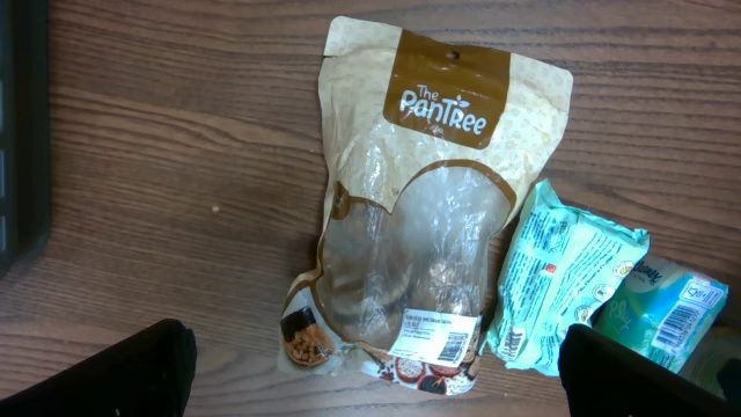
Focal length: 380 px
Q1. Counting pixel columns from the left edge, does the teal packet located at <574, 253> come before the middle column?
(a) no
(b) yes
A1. a

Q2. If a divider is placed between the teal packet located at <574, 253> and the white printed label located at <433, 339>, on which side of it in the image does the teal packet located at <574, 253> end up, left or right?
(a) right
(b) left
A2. a

